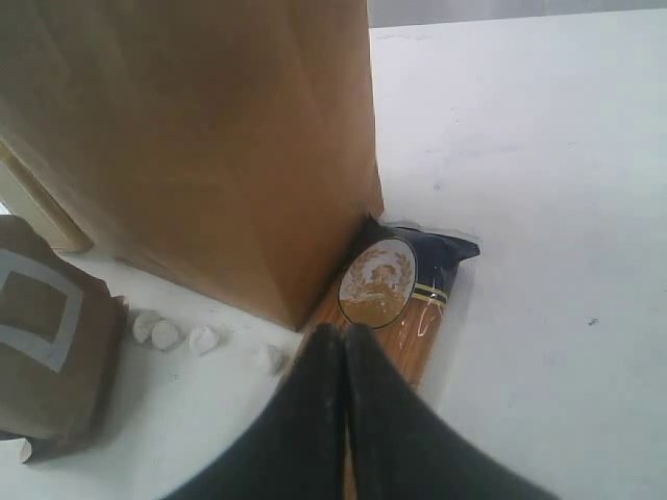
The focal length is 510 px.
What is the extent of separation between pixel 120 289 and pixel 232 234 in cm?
20.1

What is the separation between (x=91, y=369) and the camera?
0.352 m

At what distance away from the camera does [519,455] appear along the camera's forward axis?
0.289 m

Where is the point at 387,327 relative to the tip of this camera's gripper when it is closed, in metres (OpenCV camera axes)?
(0.035, 0.031, 0.216)

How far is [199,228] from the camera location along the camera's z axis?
30.2 cm

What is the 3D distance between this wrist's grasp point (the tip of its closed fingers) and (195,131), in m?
0.146

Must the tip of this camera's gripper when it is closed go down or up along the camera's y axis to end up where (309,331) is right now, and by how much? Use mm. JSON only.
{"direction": "down", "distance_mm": 36}

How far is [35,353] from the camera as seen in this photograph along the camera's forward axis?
12.42 inches

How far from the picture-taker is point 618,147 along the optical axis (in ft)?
1.442

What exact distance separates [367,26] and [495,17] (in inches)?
17.20

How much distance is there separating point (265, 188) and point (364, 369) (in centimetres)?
18.1

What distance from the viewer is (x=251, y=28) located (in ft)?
0.702

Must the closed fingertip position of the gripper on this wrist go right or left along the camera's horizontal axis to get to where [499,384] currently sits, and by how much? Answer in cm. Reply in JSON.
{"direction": "right", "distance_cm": 10.2}

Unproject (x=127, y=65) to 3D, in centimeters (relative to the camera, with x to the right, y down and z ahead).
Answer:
(-8.3, -6.7, 21.2)

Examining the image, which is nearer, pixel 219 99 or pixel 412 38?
pixel 219 99

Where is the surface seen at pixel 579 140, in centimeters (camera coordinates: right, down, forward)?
(21.8, -7.8, 45.6)

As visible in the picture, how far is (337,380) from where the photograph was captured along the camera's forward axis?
93 mm

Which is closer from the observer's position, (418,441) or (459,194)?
(418,441)

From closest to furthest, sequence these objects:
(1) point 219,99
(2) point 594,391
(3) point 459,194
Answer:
(1) point 219,99 < (2) point 594,391 < (3) point 459,194

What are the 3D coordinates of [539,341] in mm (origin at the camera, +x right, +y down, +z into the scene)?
(134, 72, 333)

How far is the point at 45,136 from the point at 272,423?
0.273 m

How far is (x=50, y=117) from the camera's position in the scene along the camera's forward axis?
0.885 ft

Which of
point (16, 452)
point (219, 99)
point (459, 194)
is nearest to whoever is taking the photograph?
point (219, 99)

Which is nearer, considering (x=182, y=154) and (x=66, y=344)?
(x=182, y=154)

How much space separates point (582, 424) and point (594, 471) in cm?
2.6

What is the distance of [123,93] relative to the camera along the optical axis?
22.5cm

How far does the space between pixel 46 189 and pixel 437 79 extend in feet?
1.315
